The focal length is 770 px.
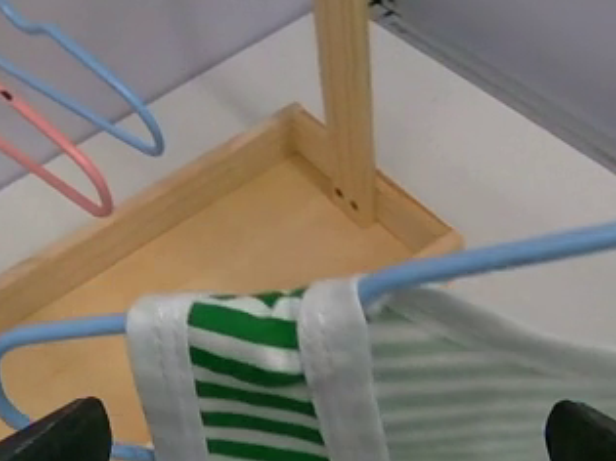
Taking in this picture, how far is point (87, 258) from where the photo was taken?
697 mm

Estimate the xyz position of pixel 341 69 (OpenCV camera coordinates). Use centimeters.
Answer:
(2.6, -12.1, 60.1)

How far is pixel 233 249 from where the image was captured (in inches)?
28.33

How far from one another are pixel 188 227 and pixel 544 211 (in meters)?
0.340

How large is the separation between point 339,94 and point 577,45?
32.3 cm

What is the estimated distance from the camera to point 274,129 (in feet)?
2.492

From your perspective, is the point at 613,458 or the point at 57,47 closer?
the point at 613,458

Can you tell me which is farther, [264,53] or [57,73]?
[264,53]

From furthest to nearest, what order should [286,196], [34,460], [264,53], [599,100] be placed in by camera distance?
[264,53], [599,100], [286,196], [34,460]

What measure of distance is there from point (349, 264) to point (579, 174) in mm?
252

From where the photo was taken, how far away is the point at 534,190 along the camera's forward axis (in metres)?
0.742

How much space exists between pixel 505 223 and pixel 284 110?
241 millimetres

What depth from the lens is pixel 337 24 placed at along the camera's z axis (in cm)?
57.3

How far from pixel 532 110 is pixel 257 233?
13.44 inches

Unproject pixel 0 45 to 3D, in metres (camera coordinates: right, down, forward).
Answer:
(-0.279, -0.166, 0.730)

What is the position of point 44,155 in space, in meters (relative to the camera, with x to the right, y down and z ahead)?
(-0.274, -0.076, 0.823)

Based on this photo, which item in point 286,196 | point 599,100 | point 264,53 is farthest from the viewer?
point 264,53

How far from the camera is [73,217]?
773mm

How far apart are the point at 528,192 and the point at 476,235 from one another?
77mm

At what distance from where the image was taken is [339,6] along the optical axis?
559mm

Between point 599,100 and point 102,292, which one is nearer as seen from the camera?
point 102,292

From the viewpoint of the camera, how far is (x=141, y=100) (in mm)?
873

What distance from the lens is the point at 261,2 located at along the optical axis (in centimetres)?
90.9
